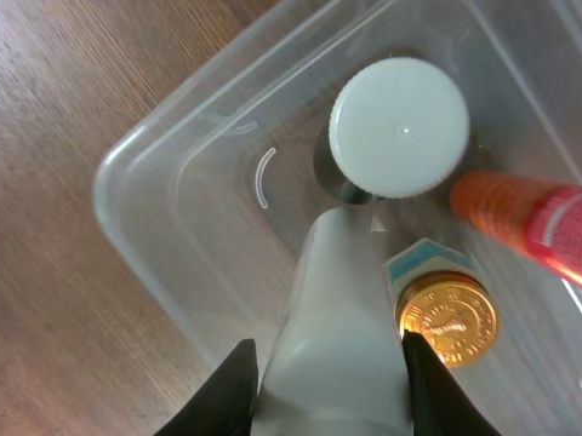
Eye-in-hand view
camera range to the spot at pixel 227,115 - 20.2 cm
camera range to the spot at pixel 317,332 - 8.4 cm
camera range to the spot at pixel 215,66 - 19.8 cm
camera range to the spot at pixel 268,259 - 21.5 cm
